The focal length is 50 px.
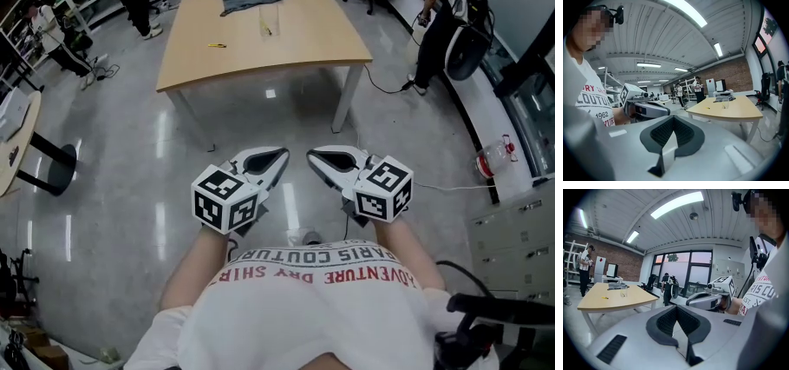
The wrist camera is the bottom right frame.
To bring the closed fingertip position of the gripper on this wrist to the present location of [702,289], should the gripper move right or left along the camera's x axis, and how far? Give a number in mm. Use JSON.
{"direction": "right", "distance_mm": 1065}

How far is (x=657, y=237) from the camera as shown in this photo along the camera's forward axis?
210.1cm

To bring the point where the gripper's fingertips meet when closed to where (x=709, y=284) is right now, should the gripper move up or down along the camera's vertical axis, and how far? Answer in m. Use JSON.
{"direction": "up", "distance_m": 0.034}

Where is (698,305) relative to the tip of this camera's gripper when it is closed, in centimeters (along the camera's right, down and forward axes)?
(4.6, 1.2, 1.2)

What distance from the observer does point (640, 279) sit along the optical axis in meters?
3.824

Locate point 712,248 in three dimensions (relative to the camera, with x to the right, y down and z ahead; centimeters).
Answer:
(150.3, -133.9, 180.9)

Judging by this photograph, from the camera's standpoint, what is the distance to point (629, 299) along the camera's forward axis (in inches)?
21.84

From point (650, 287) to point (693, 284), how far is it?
2181 millimetres

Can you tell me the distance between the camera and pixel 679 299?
2.345 metres

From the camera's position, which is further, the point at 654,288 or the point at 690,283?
the point at 654,288

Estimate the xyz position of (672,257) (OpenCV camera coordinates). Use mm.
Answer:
(-204, -1281, 2943)

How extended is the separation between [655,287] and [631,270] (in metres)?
2.346

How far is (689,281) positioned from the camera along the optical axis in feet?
7.790

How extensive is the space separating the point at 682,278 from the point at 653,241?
2.580 meters

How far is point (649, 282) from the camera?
2.616 m

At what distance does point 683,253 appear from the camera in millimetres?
2646

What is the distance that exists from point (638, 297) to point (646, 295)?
0.700 ft

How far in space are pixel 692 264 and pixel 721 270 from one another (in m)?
1.309

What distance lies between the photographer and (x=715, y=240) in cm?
153.4

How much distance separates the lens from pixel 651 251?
10.785 feet

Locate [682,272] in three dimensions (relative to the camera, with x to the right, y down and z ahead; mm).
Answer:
(276, -358, 2581)

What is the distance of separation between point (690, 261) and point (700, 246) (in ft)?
2.553

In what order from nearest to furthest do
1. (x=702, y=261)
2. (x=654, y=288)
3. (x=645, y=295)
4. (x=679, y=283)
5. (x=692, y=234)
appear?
(x=645, y=295), (x=692, y=234), (x=702, y=261), (x=679, y=283), (x=654, y=288)

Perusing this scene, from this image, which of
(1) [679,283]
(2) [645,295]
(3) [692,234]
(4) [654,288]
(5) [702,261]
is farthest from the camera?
(4) [654,288]

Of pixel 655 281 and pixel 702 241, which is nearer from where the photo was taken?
pixel 702 241

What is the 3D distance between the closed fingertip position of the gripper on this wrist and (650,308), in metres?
2.014

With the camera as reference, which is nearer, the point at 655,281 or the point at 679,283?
the point at 679,283
